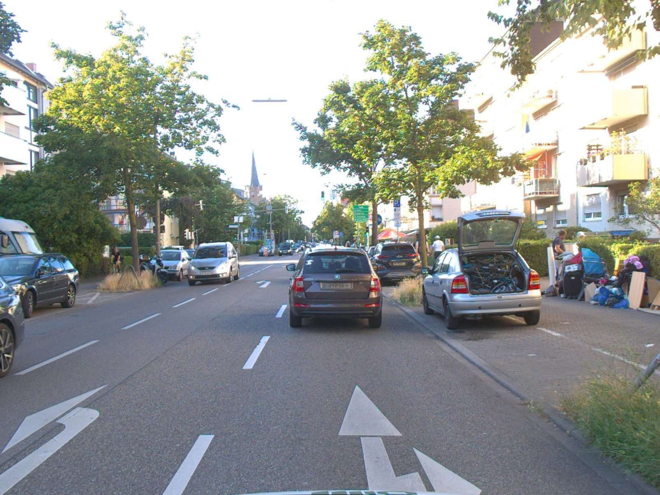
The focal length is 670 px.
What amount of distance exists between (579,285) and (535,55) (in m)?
11.5

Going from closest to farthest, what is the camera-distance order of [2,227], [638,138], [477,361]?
1. [477,361]
2. [2,227]
3. [638,138]

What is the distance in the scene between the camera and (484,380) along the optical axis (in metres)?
7.53

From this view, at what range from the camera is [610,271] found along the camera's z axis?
16206mm

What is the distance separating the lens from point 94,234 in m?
32.0

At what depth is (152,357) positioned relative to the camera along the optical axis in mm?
9077

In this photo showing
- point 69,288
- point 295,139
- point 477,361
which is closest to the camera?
point 477,361

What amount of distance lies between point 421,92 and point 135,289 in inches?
565

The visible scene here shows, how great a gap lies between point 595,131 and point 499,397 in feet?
102

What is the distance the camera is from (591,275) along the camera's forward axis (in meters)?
15.8

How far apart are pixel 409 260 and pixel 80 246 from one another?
1624 centimetres

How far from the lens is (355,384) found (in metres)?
7.34

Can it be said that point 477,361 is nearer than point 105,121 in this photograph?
Yes

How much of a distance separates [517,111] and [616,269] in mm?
29816

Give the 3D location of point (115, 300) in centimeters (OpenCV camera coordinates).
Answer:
(-671, 160, 2087)

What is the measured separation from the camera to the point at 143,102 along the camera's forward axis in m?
24.1

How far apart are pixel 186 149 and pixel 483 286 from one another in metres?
19.8

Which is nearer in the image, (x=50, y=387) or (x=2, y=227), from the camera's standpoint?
(x=50, y=387)

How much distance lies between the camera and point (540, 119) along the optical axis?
1698 inches

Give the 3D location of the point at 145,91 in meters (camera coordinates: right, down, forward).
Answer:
(-6.56, -5.28, 23.63)

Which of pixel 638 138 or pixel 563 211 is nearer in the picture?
pixel 638 138

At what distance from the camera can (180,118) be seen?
25181mm

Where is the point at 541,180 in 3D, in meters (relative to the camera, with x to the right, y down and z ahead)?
(12.71, -3.82, 40.03)
